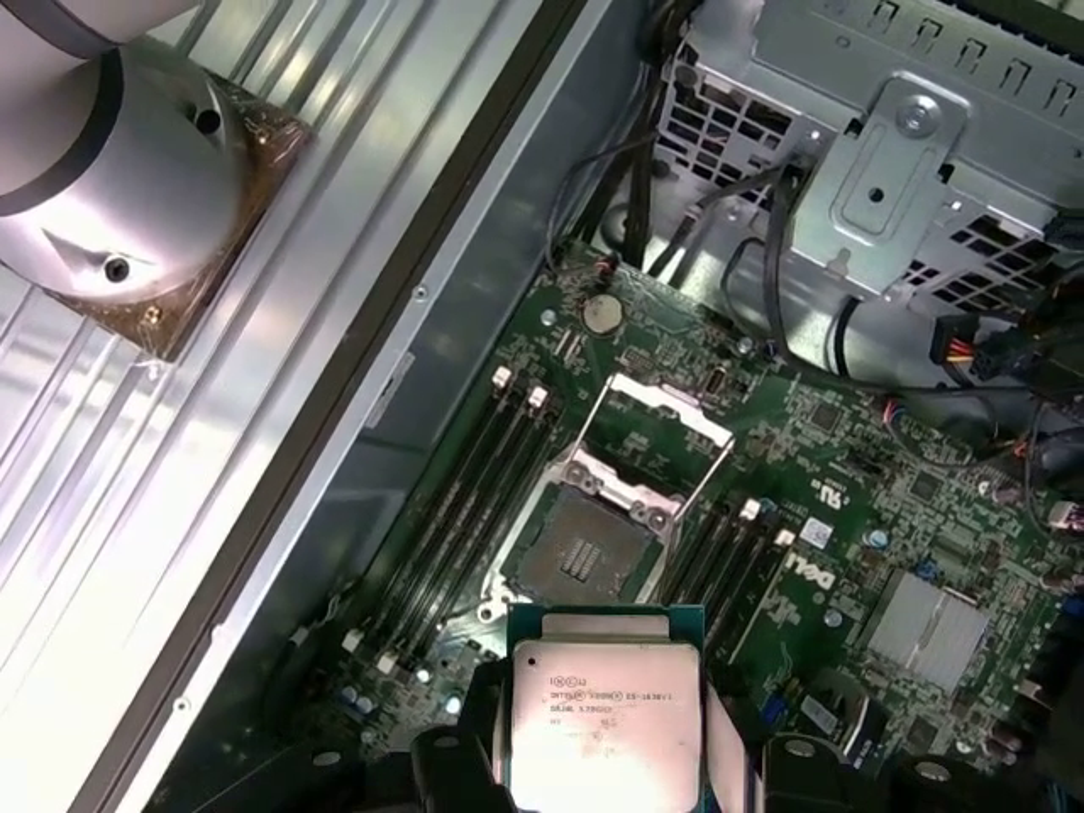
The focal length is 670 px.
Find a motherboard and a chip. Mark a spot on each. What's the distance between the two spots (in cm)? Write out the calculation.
Motherboard: pixel (630, 456), depth: about 33.8 cm
Chip: pixel (585, 554), depth: about 33.2 cm
Offset in the image plane: about 5.4 cm
Depth offset = 33.8 - 33.2 = 0.6 cm
Straight-line distance = sqrt(offset in the image plane^2 + depth offset^2) = sqrt(5.4^2 + 0.6^2) = 5.4 cm
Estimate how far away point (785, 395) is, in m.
0.34
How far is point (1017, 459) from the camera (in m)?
0.32
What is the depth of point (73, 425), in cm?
38.0
